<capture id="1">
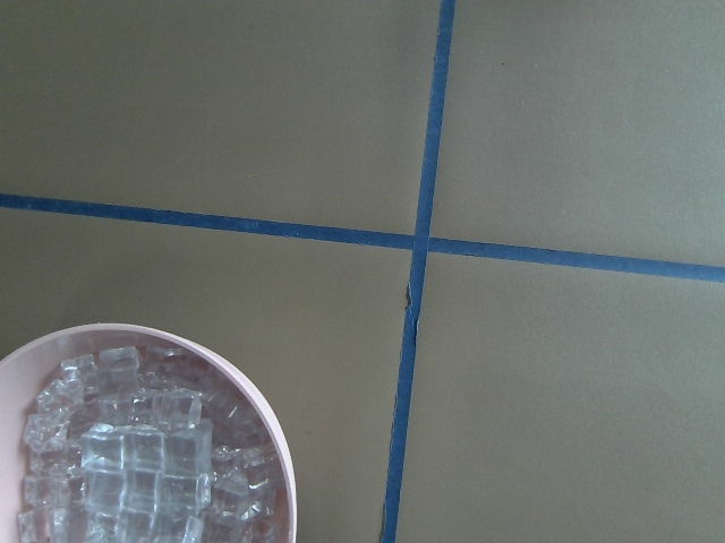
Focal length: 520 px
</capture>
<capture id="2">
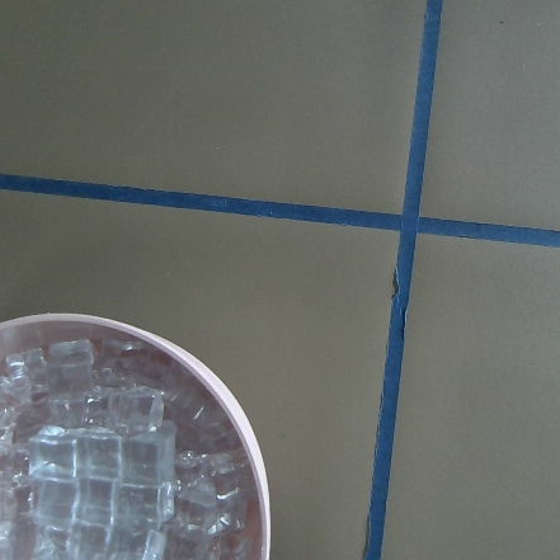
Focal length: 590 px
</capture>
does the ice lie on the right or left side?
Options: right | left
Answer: left
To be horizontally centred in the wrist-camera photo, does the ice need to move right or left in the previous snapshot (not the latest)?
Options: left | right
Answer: right
